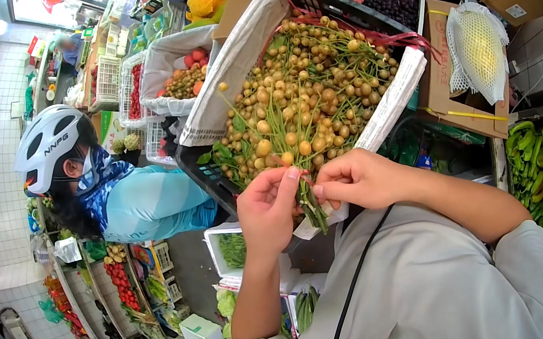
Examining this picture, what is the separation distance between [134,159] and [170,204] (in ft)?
1.342

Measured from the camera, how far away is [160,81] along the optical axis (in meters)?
1.044

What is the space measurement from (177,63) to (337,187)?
1.190 m

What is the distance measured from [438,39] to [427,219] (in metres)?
0.700

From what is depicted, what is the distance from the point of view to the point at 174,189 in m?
0.540

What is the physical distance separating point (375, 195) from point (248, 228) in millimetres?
168

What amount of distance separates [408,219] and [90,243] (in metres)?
3.172

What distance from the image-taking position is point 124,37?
199.4cm

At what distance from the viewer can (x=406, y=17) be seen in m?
0.600

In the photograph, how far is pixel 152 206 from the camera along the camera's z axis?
0.478 m

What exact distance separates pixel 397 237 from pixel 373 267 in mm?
56

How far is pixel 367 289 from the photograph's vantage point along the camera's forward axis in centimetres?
23.3

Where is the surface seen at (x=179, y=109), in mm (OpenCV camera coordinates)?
(-381, -239, 833)

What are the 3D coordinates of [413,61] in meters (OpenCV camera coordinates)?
(0.235, -0.177, 0.280)

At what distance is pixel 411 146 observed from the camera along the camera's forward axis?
99.9cm

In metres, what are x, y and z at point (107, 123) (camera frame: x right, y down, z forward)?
(-1.792, -0.456, 1.882)

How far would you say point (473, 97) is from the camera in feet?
1.780

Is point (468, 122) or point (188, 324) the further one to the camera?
point (188, 324)

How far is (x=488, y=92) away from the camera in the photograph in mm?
421

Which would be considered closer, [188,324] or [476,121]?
[476,121]
